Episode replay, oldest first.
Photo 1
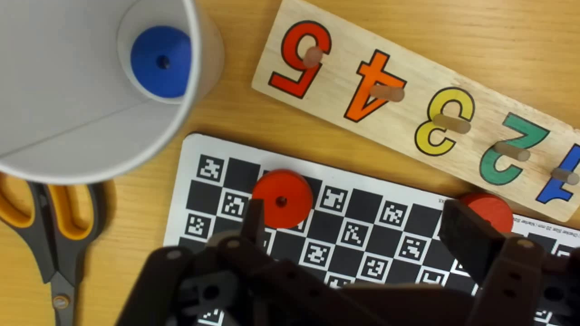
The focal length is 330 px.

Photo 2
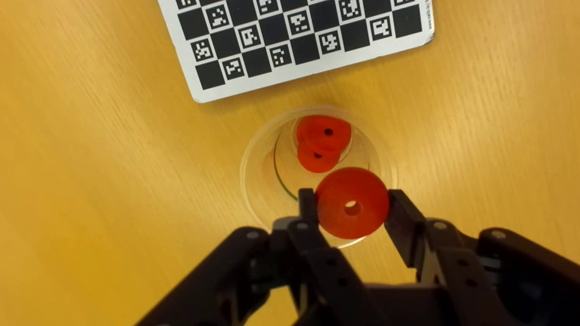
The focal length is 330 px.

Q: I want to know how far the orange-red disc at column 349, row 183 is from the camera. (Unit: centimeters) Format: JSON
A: {"answer_cm": 15.7}
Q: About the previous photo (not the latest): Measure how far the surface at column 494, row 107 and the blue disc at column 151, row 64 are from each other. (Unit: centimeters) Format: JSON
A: {"answer_cm": 19.4}
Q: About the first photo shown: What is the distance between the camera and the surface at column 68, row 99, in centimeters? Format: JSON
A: {"answer_cm": 14.1}
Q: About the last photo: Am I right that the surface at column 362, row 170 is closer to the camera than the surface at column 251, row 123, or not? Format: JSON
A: {"answer": true}
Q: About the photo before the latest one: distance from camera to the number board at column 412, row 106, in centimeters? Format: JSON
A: {"answer_cm": 19.1}
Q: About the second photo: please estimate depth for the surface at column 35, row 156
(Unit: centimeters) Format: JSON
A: {"answer_cm": 34.3}
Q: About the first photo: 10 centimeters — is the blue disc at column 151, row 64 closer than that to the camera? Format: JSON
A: {"answer": false}
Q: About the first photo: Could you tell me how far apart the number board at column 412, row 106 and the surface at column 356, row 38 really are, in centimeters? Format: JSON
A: {"answer_cm": 5.0}
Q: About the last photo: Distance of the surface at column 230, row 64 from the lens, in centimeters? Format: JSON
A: {"answer_cm": 27.0}
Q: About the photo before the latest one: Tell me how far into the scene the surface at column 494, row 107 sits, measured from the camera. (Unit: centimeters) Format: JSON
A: {"answer_cm": 19.1}
